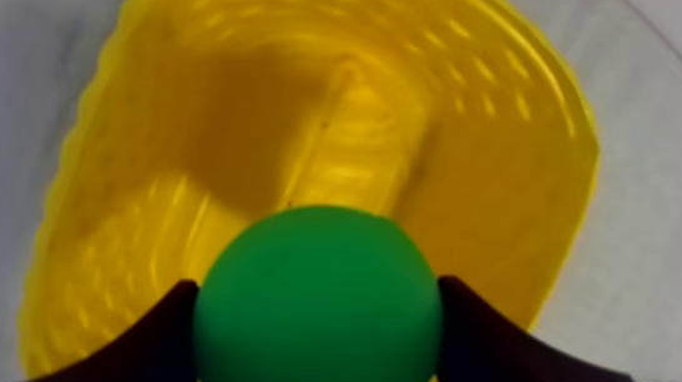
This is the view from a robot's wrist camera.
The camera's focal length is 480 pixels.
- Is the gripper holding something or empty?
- Holding something
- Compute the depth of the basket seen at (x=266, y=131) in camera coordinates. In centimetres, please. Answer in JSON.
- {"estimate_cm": 25.2}
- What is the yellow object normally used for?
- Holding or storing things
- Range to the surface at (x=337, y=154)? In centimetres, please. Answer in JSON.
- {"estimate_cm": 26.1}
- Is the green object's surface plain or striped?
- Plain
